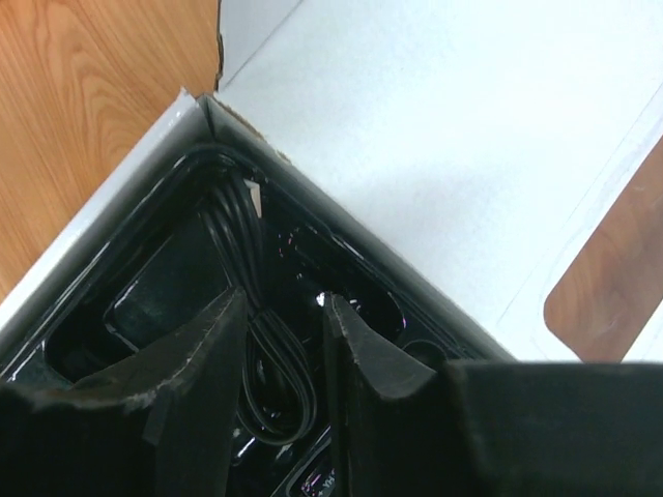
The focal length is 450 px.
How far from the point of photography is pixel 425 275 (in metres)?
0.164

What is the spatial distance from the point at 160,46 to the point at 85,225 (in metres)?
0.103

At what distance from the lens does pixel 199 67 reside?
0.198 metres

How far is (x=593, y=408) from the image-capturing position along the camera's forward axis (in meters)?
0.033

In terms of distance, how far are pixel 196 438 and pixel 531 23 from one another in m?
0.181

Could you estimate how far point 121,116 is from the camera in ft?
0.630

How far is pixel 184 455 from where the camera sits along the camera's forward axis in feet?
0.223

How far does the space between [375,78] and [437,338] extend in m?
0.100

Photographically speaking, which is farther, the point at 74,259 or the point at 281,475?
the point at 281,475

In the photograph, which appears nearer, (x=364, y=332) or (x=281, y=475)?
(x=364, y=332)

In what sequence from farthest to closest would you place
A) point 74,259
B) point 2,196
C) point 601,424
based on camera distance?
1. point 2,196
2. point 74,259
3. point 601,424

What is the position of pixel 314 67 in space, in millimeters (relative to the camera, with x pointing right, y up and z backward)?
(-6, 62, -151)

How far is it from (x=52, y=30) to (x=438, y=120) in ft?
0.553

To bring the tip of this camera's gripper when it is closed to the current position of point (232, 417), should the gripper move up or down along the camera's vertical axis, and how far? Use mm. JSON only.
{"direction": "down", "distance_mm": 27}

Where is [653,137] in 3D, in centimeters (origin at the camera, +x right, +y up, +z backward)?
(13.0, 4.5, -18.8)

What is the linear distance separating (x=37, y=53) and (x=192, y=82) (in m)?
0.066

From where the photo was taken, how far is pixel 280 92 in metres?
0.148

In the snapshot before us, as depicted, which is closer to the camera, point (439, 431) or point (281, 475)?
point (439, 431)

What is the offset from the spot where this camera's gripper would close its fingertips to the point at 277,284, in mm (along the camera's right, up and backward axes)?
(-5, 3, -22)

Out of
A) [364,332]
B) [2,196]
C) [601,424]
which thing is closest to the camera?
[601,424]

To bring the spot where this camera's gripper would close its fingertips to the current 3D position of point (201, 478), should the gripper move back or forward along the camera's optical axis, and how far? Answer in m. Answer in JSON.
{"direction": "back", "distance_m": 0.069}

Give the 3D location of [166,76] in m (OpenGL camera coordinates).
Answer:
(-0.075, 0.078, -0.195)

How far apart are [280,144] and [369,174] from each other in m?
0.033

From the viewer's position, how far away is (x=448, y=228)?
0.165 meters

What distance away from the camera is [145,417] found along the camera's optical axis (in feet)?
0.169

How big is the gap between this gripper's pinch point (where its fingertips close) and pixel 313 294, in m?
0.027

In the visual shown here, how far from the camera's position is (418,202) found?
0.531 feet
